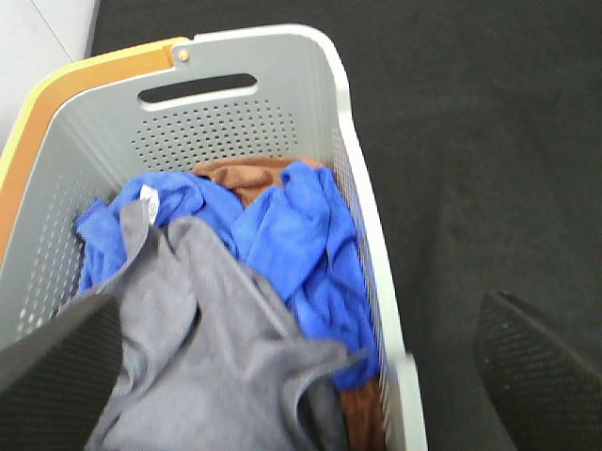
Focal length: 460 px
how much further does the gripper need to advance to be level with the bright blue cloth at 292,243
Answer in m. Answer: Something like 0.267 metres.
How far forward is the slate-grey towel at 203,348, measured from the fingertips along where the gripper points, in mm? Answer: Approximately 190 millimetres.
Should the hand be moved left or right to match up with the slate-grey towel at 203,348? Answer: Going by the photo, left.
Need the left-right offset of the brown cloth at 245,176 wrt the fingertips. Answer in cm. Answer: For the brown cloth at 245,176: 5.3 centimetres left.
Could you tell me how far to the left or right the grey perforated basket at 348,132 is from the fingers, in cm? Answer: My estimate is 4.3 centimetres right.
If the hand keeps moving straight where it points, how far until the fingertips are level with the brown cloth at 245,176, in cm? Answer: The brown cloth at 245,176 is 38.2 centimetres ahead.
